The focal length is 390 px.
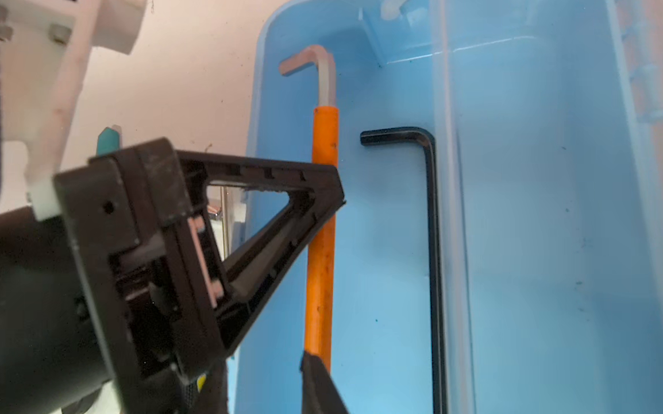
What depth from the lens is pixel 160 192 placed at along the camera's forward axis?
0.292 ft

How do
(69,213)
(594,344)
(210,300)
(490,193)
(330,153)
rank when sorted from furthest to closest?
(490,193) → (594,344) → (330,153) → (210,300) → (69,213)

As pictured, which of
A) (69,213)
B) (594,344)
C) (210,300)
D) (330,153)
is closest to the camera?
(69,213)

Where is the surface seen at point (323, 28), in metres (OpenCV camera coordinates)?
(-0.006, -0.099, 0.221)

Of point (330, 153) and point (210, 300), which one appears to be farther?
point (330, 153)

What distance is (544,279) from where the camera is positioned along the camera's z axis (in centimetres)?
21.1

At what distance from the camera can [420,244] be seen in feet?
0.757

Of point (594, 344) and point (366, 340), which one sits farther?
point (366, 340)

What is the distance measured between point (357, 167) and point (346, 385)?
0.117 meters

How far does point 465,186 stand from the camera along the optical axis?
22.8cm

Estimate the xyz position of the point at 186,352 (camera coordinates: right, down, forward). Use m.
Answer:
(-0.037, 0.034, 0.097)

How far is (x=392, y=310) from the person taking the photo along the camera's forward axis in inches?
9.05

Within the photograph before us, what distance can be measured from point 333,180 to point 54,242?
103 mm

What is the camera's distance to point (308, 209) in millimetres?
154

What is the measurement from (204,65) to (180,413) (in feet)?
0.955

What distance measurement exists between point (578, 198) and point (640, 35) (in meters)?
0.078

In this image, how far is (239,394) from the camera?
0.180m

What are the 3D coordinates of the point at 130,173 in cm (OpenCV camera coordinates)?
(-4.8, -0.7, 8.4)

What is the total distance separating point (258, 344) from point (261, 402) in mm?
26

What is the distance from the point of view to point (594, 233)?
20.5cm

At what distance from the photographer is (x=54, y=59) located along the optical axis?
104 mm

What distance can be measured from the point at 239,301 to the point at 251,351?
0.075 meters

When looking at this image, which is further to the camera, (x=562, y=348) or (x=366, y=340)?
(x=366, y=340)
